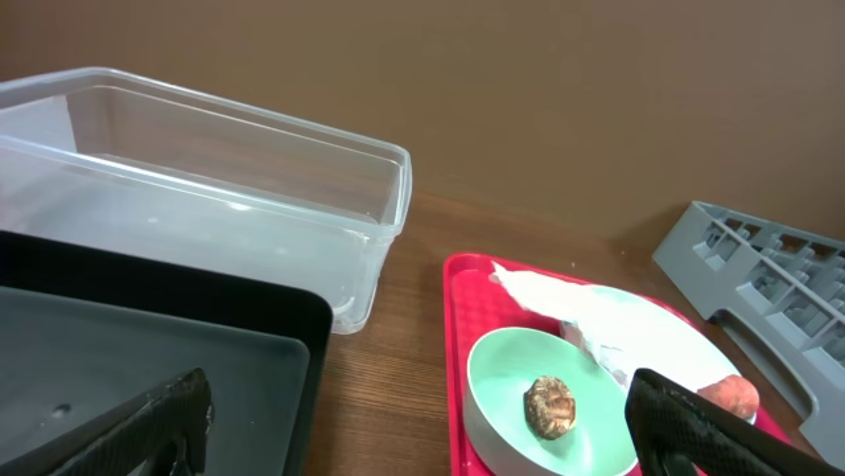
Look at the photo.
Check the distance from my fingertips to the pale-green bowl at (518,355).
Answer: 25.4 centimeters
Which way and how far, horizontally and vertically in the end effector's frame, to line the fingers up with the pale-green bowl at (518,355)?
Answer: right: 7.4 centimeters, then down: 15.4 centimeters
